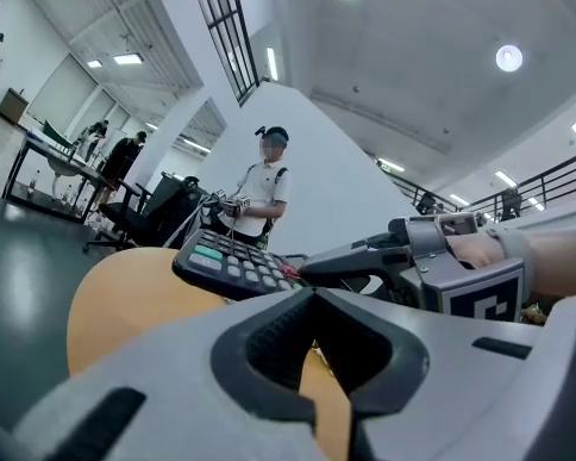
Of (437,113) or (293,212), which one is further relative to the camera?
(437,113)

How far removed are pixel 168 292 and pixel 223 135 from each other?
304.0 centimetres

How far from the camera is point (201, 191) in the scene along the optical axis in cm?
217.2

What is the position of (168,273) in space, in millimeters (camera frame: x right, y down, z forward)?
(-301, 114, 423)

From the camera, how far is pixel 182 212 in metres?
1.922

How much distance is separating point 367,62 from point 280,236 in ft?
16.004

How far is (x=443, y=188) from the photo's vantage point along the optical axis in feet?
18.533

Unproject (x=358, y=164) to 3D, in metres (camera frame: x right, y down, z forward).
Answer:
(1.096, -1.008, 2.517)

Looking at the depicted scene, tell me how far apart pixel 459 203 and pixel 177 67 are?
964.3cm

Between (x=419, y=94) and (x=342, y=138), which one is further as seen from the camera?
(x=419, y=94)

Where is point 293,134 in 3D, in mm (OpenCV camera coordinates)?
(58, -1547, 2627)

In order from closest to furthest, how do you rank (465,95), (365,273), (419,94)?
(365,273)
(465,95)
(419,94)

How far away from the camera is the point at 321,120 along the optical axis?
2647mm

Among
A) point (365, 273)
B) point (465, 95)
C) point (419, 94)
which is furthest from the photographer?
point (419, 94)

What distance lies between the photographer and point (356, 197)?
2462 millimetres

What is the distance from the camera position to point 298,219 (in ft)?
8.085

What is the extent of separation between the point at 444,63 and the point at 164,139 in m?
5.615

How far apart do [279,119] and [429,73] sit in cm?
391.1

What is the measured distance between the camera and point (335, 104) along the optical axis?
5025mm

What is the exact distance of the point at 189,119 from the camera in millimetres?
2062

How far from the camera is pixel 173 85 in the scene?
2426 millimetres

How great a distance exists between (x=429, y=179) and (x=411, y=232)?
27.449 feet

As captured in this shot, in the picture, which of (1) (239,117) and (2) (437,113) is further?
(2) (437,113)
